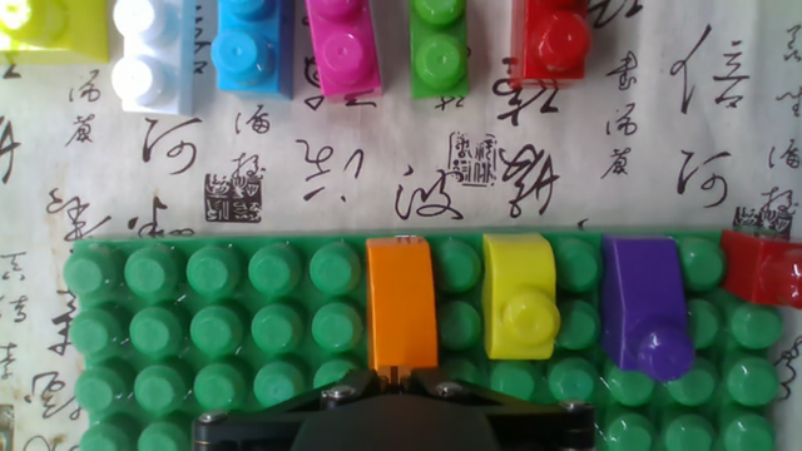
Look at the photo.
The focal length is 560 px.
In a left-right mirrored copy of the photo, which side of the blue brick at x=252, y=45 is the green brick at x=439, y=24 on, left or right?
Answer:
left
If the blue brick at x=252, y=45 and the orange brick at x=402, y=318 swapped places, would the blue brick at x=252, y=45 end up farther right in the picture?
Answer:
yes
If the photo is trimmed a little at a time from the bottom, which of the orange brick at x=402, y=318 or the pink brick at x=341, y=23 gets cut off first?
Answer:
the orange brick
